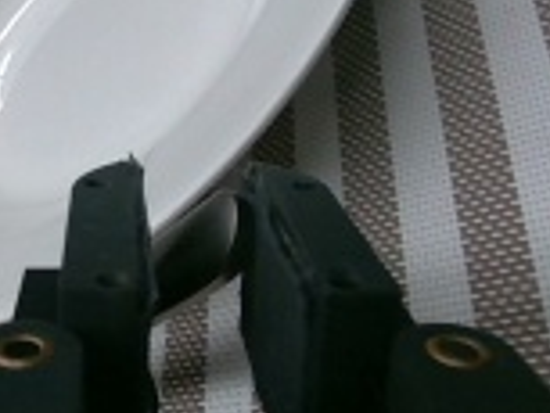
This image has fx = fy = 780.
Prompt: How far is the spot at (95, 91) to the spot at (494, 353)? In mm, please.
Response: The straight-line distance between the spot at (95, 91) and the spot at (494, 353) is 183mm.

Prompt: Please tell me the depth of the plate seen at (120, 16) as seen from the camera. In mm, please.
Response: The distance from the camera to the plate seen at (120, 16) is 247mm.

Prompt: Quick one: depth of the spot at (95, 91)? In mm, please.
Response: The z-distance from the camera to the spot at (95, 91) is 234mm.

Prompt: Which one's nearer, the spot at (336, 314) or the spot at (185, 91)?
Response: Comparing the spot at (336, 314) and the spot at (185, 91), the smaller distance from the camera belongs to the spot at (336, 314).

